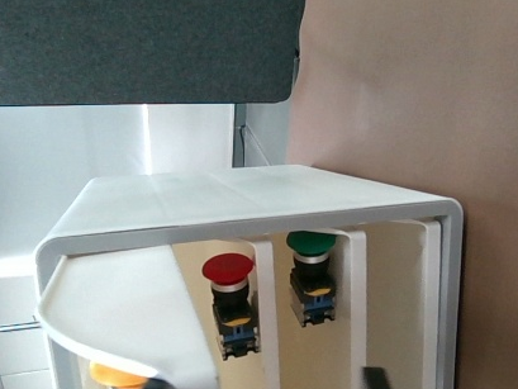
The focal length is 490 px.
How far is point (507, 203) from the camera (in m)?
0.331
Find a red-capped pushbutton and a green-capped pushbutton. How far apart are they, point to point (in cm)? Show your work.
Red-capped pushbutton: pixel (227, 269), depth ~ 36.9 cm
Green-capped pushbutton: pixel (309, 243), depth ~ 37.8 cm
Offset across the image ~ 6.5 cm
Depth offset = 37.8 - 36.9 = 0.9 cm
Distance = sqrt(offset across the image**2 + depth offset**2) = sqrt(6.5**2 + 0.9**2) = 6.6 cm
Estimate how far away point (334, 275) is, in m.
0.390
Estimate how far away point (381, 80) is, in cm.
48.0
